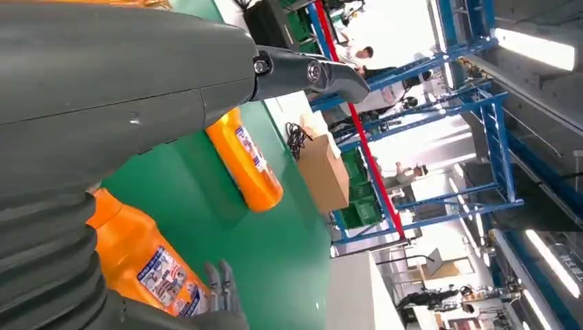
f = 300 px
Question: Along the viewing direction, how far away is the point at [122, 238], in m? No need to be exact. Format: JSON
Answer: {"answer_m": 0.29}

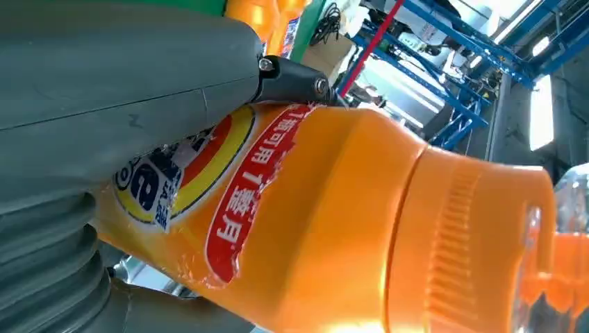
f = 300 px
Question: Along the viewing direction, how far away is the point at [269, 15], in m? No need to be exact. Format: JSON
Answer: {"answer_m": 0.40}

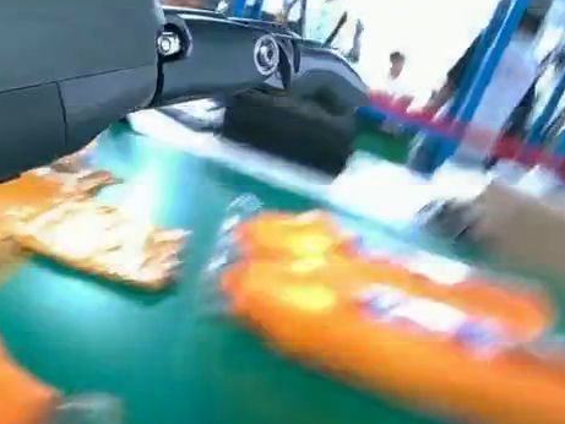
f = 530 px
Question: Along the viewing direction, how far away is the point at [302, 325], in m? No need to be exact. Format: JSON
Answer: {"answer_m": 0.36}

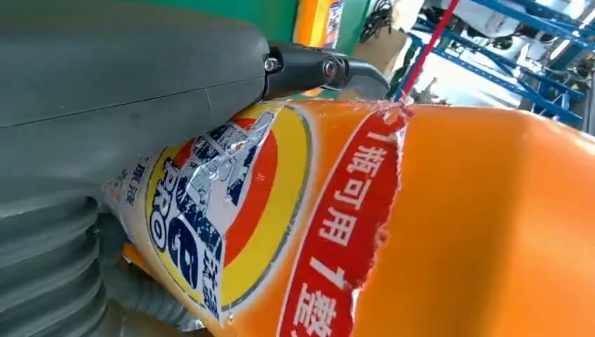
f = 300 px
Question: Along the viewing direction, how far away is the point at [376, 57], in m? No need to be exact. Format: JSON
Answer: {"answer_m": 0.88}

